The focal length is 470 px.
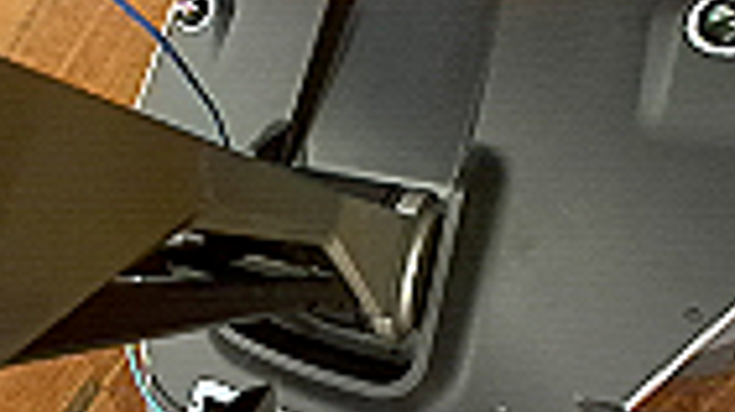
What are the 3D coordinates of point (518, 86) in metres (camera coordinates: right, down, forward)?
(0.131, -0.104, 0.411)

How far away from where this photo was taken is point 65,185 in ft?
0.422

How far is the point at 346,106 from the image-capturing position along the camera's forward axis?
1.681 ft

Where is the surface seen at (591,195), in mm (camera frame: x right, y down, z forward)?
(177, -8, 378)

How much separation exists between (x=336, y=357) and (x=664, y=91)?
34.2 cm

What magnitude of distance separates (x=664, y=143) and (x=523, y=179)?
0.350 feet

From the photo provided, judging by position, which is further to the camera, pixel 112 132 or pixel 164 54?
pixel 164 54

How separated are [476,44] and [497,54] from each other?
0.049m

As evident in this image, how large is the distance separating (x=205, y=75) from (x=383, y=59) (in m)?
0.205

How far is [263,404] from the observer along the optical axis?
0.108 metres

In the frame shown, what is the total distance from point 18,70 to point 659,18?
440 millimetres

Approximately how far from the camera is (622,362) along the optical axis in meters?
0.348

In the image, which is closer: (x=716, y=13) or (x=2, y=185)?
(x=2, y=185)

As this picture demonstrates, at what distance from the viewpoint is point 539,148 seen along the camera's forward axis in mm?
395

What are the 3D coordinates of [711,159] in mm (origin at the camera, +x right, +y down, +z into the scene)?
(257, -35, 359)

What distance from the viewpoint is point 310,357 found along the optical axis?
1.327ft

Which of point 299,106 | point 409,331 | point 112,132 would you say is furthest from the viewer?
point 299,106

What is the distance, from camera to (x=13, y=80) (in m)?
0.118

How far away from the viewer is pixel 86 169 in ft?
0.438

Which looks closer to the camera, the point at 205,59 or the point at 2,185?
the point at 2,185

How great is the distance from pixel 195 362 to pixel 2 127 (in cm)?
42.8

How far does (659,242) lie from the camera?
35.8cm

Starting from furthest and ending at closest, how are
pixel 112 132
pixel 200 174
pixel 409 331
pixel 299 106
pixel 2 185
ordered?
pixel 299 106
pixel 409 331
pixel 200 174
pixel 112 132
pixel 2 185
